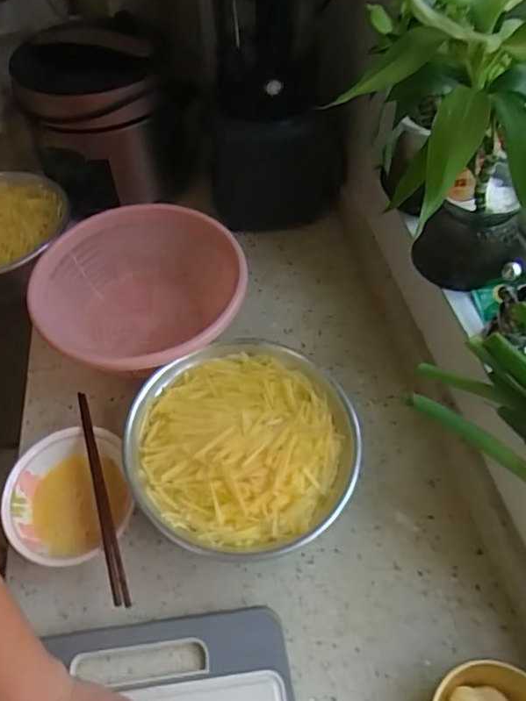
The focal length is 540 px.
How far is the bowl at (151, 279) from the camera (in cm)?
76.8
